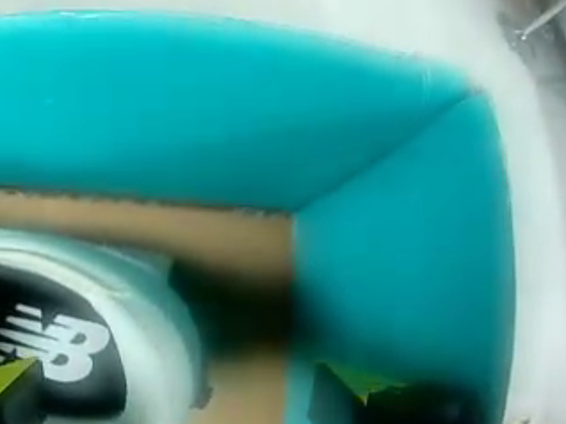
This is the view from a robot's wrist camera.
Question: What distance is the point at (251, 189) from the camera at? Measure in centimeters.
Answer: 16.7 centimeters.

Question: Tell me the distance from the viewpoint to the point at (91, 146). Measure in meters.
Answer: 0.112 meters.

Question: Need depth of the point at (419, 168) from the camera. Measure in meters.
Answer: 0.111 meters.

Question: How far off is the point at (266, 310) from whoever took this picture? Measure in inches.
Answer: 8.1 inches.

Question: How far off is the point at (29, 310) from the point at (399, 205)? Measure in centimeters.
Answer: 15.1 centimeters.

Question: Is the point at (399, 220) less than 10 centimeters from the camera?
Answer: No.

